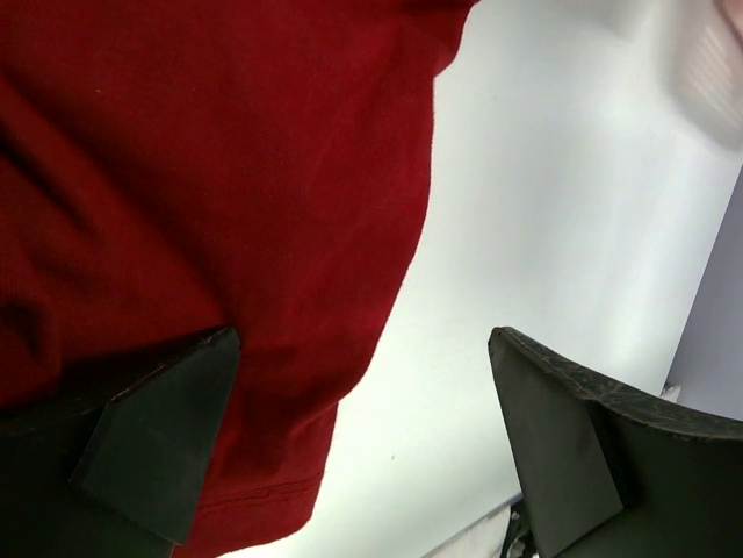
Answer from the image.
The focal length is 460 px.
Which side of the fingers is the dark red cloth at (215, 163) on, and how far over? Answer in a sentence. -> The left-right offset of the dark red cloth at (215, 163) with respect to the end effector is 3.6 centimetres to the left.
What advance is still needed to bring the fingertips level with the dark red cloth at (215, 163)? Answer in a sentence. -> The fingertips would draw level with the dark red cloth at (215, 163) after a forward move of 1.9 centimetres.
